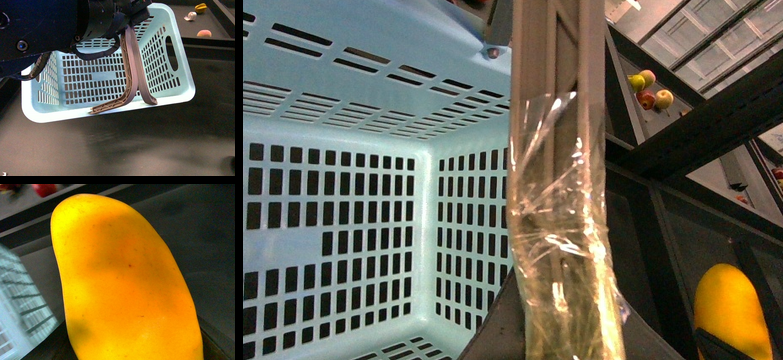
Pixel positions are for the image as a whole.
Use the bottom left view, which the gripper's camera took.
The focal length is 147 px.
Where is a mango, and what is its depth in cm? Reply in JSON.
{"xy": [121, 286], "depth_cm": 6.2}
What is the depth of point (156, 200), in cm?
48.0
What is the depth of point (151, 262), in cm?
6.7
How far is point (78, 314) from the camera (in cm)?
6.3
